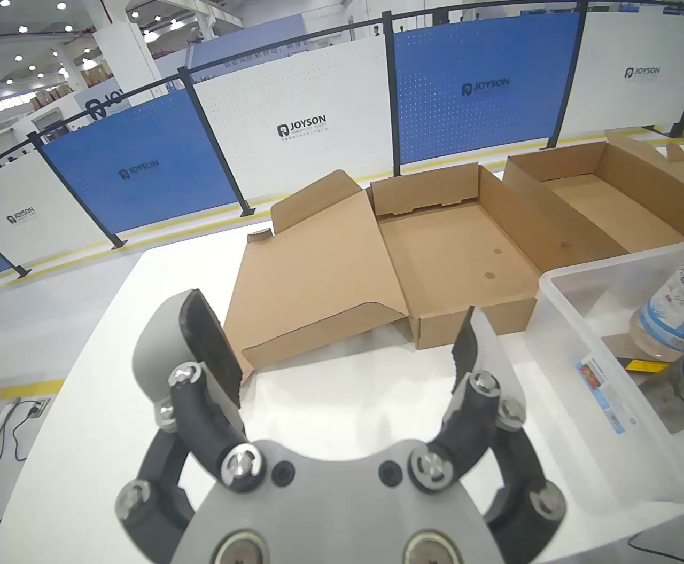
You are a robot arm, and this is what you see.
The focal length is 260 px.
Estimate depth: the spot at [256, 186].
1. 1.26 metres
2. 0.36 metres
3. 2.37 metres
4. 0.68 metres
3
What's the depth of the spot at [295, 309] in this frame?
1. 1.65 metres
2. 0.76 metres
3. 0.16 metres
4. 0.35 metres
4
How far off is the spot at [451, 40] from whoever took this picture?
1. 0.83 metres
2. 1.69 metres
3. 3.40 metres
2
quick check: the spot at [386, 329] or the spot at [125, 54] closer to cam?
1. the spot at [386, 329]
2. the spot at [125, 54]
1
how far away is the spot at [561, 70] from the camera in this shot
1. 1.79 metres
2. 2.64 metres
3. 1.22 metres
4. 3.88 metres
1
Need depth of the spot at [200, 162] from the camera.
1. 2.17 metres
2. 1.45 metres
1
